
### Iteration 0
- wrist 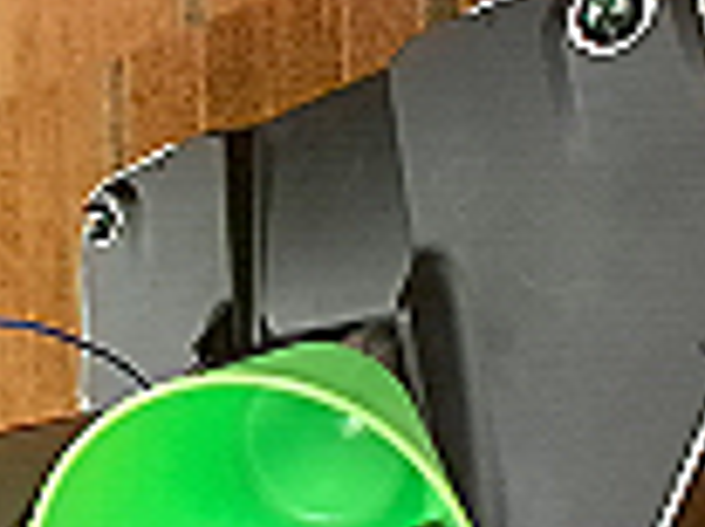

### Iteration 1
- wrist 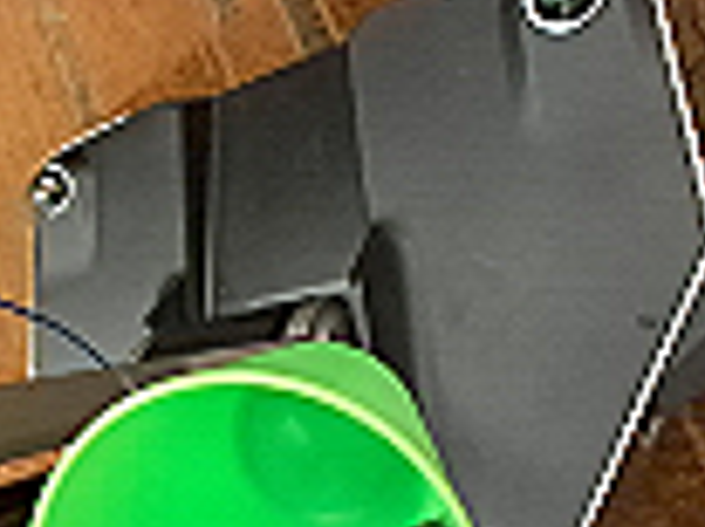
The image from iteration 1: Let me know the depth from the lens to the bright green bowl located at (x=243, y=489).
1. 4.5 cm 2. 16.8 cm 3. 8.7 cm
2
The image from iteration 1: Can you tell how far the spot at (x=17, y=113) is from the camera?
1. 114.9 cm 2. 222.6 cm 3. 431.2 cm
1
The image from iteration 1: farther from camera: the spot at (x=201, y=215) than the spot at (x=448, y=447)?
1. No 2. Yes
2
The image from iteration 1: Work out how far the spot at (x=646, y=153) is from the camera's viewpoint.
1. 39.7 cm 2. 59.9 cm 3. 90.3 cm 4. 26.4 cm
1
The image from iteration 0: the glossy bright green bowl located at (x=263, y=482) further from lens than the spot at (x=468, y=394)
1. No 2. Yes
1
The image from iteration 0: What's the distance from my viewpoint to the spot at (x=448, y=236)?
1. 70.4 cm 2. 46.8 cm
2
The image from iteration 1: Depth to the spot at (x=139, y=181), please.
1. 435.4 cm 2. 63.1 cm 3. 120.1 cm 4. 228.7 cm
2
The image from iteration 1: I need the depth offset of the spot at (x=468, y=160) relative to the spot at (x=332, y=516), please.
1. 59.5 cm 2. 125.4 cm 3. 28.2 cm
3
